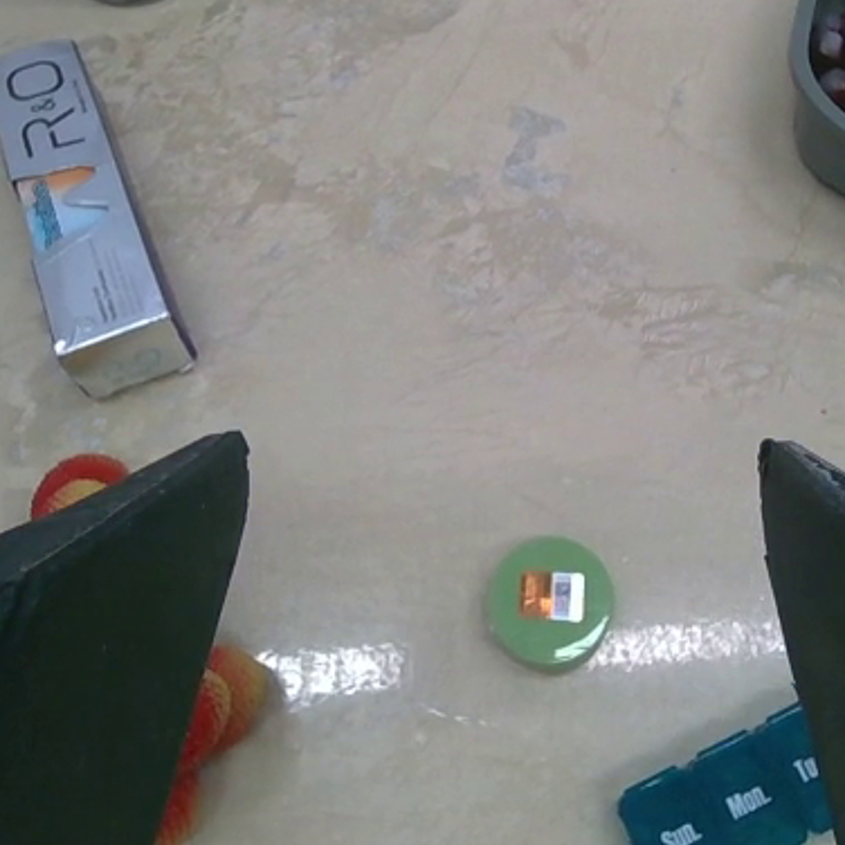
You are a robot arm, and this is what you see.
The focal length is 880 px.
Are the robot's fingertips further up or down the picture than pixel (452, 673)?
up
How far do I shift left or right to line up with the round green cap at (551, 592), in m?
0.010 m to the right
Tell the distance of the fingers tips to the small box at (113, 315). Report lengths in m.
0.280 m
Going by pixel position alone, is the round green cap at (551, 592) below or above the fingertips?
below
